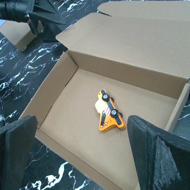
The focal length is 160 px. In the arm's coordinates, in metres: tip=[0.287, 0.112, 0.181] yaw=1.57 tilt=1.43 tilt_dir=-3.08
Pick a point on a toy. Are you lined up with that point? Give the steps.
Toy: at (109, 115)
Where the gripper would land, going straight down: (120, 154)
Error right in the picture ≈ -0.010 m
Error up in the picture ≈ 0.067 m
Picture right, in the arm's axes = (cos(yaw), sin(yaw)) = (cos(1.57), sin(1.57)) = (0.001, 1.000)
Picture up, in the arm's axes = (-sin(yaw), cos(yaw)) = (-1.000, 0.001)
Move = error right × picture right + error up × picture up = -0.010 × (0.001, 1.000) + 0.067 × (-1.000, 0.001) = (-0.067, -0.010) m
Goal = tip + move = (0.287, 0.112) + (-0.067, -0.010) = (0.220, 0.102) m
Distance to move = √((-0.067)² + (-0.010)²) = 0.068 m
Lined up (within 0.02 m)? 0.068 ≥ 0.02, so no
